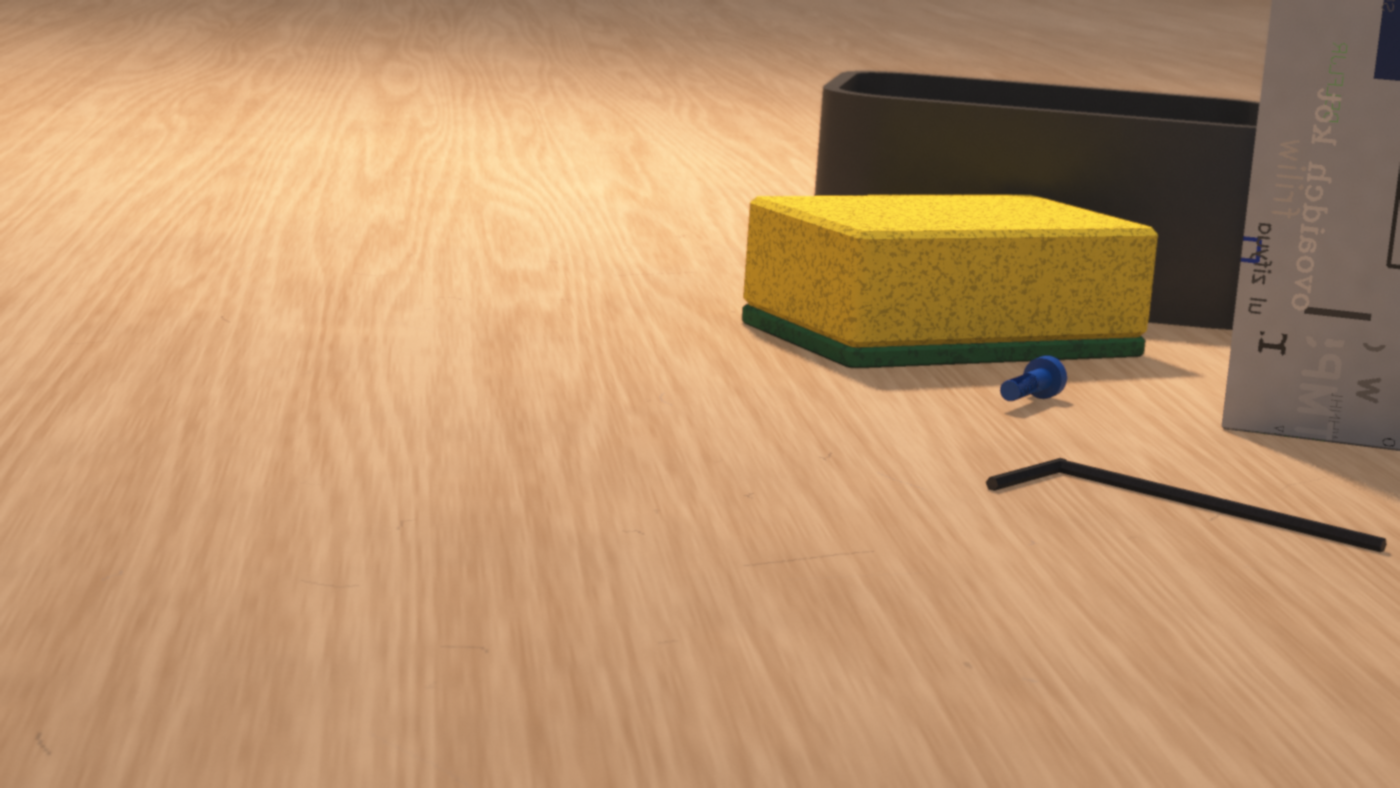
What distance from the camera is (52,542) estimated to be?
0.454m

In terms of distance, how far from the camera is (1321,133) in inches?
23.59

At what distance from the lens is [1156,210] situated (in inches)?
29.99

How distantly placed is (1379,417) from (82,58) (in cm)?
98.5

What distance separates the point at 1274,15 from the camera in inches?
23.49

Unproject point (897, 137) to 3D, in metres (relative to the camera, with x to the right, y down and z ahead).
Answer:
(0.065, -0.084, 0.770)

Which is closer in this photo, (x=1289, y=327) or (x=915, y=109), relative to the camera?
(x=1289, y=327)

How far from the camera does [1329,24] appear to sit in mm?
593

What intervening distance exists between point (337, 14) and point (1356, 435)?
4.636 feet

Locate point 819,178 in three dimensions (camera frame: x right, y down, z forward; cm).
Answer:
(4.0, -7.3, 79.2)

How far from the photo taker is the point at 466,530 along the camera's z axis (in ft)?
1.579

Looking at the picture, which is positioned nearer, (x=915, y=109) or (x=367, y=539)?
(x=367, y=539)

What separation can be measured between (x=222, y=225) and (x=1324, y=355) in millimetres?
406

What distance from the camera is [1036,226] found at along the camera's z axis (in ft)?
2.263

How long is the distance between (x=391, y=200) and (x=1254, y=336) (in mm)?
413

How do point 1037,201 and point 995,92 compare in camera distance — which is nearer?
point 1037,201

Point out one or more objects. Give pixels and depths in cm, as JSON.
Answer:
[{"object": "sponge", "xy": [946, 279], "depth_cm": 67.2}, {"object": "bolt", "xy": [1036, 380], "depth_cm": 63.2}]

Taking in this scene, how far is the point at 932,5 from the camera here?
8.826 feet
